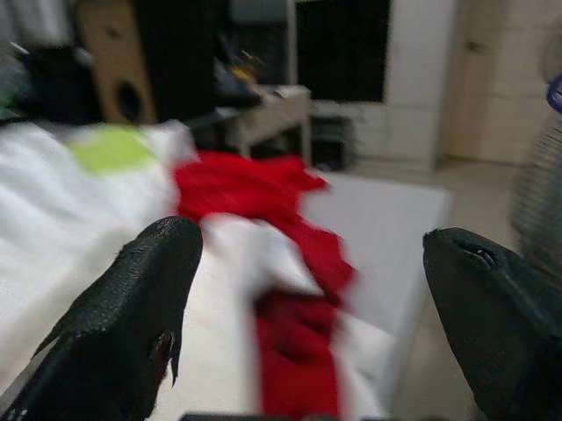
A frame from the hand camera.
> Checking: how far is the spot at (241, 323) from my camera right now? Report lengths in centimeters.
16.2
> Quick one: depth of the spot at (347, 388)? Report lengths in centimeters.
23.2
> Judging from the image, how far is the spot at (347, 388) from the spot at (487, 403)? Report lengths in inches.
6.9
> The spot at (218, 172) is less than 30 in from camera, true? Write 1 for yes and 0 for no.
1
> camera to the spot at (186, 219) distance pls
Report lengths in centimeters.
9.5
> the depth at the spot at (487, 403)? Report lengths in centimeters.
7.3
